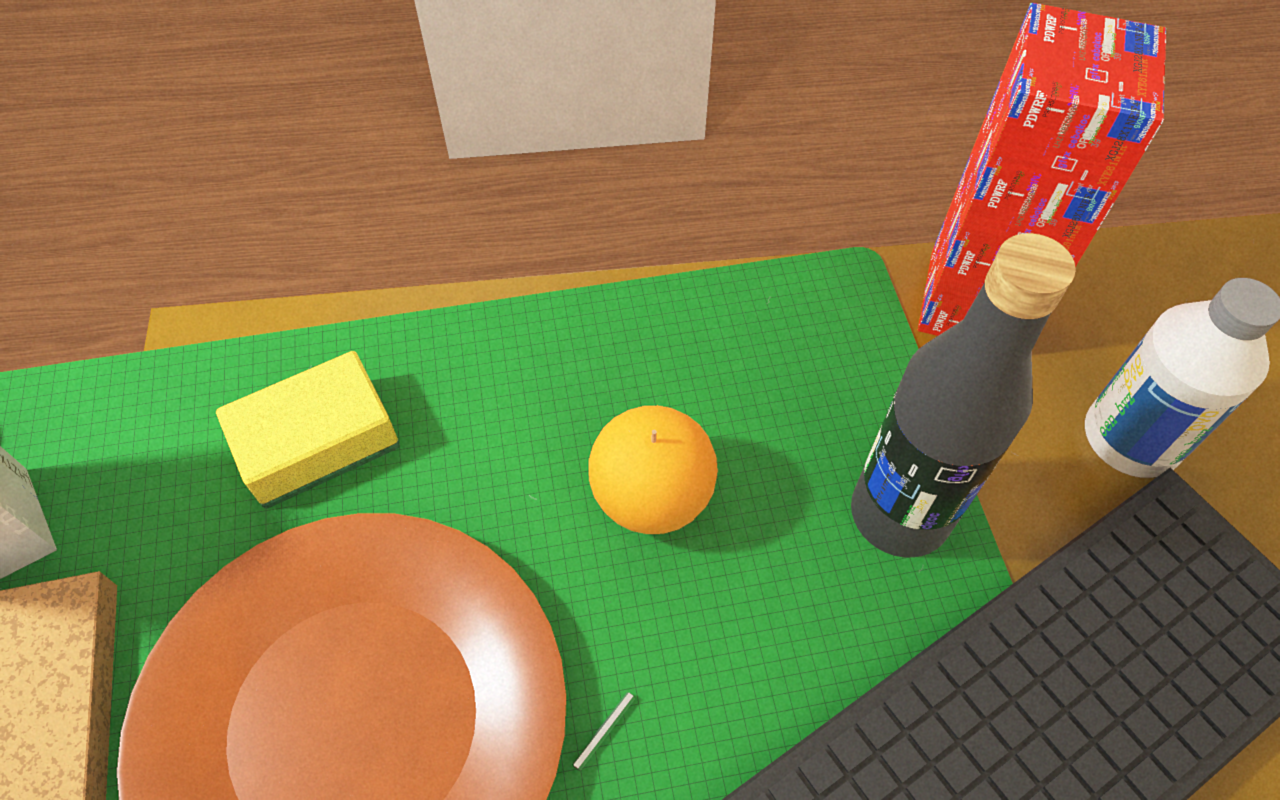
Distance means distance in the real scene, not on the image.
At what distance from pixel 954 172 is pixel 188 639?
1.594 metres

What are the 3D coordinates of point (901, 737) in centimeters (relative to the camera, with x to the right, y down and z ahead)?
(13.4, 17.3, 50.8)

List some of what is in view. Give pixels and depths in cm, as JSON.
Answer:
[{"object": "bottle", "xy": [1184, 379], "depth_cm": 52.5}]

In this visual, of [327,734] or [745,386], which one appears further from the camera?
[745,386]

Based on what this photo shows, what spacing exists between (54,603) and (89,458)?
0.344 ft

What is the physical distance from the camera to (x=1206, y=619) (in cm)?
53.8

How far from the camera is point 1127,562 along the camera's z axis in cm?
55.8

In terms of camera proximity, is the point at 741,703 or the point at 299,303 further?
the point at 299,303

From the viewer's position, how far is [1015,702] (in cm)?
51.7

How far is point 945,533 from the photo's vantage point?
554mm

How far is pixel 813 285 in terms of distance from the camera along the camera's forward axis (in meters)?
0.676

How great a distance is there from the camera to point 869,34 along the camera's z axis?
6.521 feet

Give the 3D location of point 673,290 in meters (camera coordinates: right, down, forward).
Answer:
(0.023, -0.074, 0.673)

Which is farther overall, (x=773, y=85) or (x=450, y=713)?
(x=773, y=85)

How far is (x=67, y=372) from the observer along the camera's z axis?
0.637 meters

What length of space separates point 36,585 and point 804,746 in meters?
0.419

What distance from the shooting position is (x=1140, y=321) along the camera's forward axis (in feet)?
2.177

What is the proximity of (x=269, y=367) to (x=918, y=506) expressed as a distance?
0.410 metres
